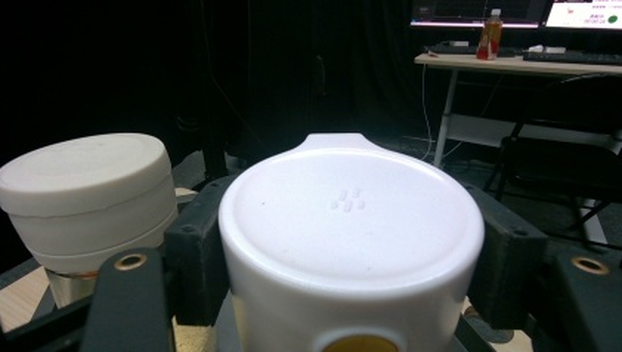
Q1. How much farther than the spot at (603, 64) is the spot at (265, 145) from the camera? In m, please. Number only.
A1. 0.67

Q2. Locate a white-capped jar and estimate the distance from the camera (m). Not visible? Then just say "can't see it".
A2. (352, 243), 0.06 m

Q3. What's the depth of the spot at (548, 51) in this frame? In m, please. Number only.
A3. 1.49

